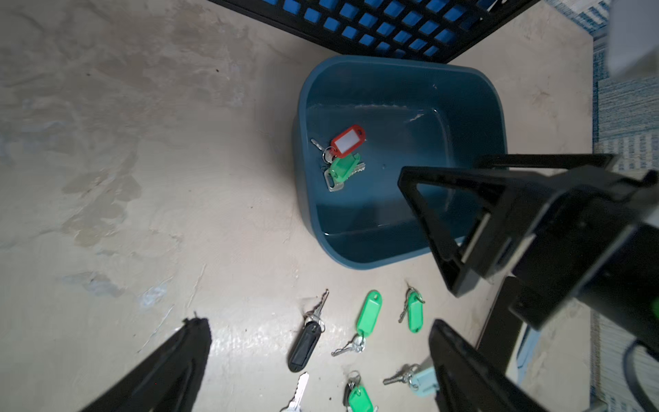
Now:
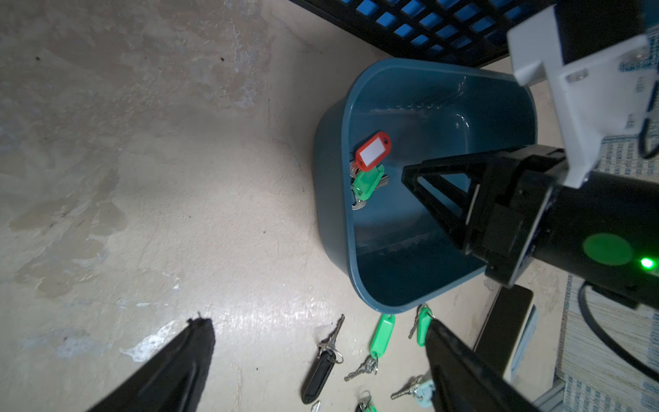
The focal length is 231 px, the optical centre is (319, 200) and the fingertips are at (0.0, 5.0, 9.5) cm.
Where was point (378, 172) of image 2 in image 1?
[354, 159]
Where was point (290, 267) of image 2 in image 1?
[275, 240]
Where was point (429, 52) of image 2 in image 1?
[394, 56]
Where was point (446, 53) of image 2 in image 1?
[410, 55]
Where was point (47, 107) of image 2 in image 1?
[91, 107]
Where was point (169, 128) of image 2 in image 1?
[176, 121]
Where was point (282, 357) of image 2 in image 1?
[269, 322]
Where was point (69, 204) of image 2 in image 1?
[101, 176]
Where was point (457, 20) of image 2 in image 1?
[406, 26]
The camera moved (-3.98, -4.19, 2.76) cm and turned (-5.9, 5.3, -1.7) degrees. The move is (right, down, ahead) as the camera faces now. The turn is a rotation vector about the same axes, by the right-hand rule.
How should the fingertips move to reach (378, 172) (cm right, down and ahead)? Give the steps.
Match in image 1: (354, 159)
Lens distortion: small
Without the rotation = (354, 159) rotated by (5.9, -5.3, 1.7) degrees = (335, 135)
Shift in x = 335 − 378 = -43 px
Pixels from centre = 335 − 319 = 16 px
Depth = (focal length × move right − pixels from centre × move ahead) / shift = (231 × (-3.98) − 16 × 2.76) / (-43) = (-919.38 − 44.16) / (-43) = -963.54 / (-43) = 22.4 cm
Right of the camera ≈ 5.7 cm
Down from the camera ≈ -2.5 cm
From the fingertips = (right, down, depth) − fingertips = (5.7, -2.5, 22.4) − (0.0, 5.0, 9.5) = (5.7, -7.5, 12.9) cm
Between the fingers? no
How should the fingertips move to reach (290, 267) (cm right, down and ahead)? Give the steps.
Match in image 1: (275, 240)
Lens distortion: small
Without the rotation = (275, 240) rotated by (5.9, -5.3, 1.7) degrees = (252, 215)
Shift in y = 215 − 267 = -52 px
Pixels from centre = 215 − 200 = 15 px
Depth = (focal length × move down − pixels from centre × move ahead) / shift = (231 × (-4.19) − 15 × 2.76) / (-52) = (-967.89 − 41.4) / (-52) = -1009.29 / (-52) = 19.4 cm
Right of the camera ≈ -2.5 cm
Down from the camera ≈ 5.3 cm
From the fingertips = (right, down, depth) − fingertips = (-2.5, 5.3, 19.4) − (0.0, 5.0, 9.5) = (-2.5, 0.3, 9.9) cm
Between the fingers? no
